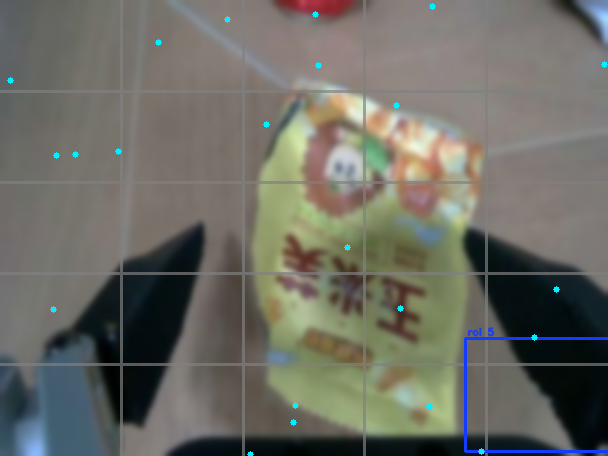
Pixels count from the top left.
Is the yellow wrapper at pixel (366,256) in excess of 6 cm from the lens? yes
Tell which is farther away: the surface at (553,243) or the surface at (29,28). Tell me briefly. Probably the surface at (29,28).
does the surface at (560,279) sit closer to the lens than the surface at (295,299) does yes
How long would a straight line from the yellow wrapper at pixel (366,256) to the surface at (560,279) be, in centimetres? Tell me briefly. roughly 6.5 cm
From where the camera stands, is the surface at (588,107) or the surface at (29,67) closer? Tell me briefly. Pretty sure it's the surface at (588,107).
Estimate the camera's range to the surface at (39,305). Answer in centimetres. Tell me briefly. I'd estimate 16.1 cm.
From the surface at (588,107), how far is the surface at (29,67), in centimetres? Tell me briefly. 35.3 cm or so.
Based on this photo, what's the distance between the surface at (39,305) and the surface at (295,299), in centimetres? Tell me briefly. Around 14.1 cm.
